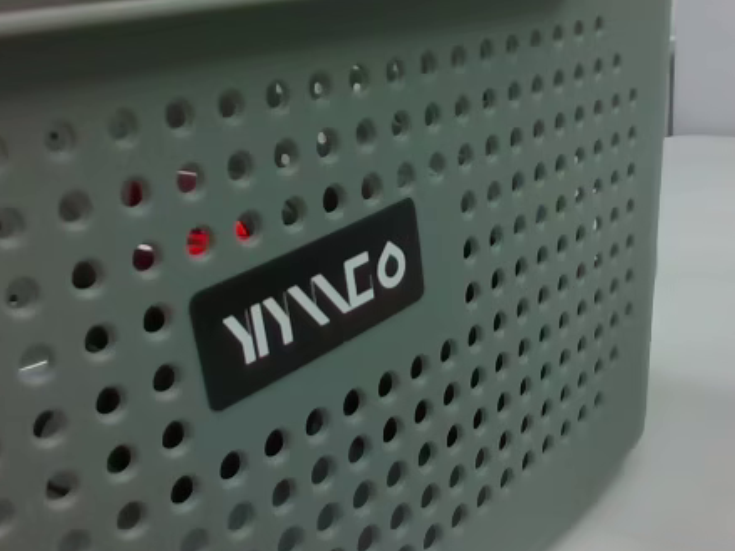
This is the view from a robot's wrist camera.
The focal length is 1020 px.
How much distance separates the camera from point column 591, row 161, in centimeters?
About 26.1 centimeters.
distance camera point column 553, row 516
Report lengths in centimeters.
27.5 centimeters from the camera.
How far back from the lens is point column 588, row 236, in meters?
Its depth is about 0.265 meters.
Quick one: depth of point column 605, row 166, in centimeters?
Somewhere near 26.6 centimeters.
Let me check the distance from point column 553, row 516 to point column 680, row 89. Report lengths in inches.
That's roughly 24.2 inches.
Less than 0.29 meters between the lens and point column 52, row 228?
Yes
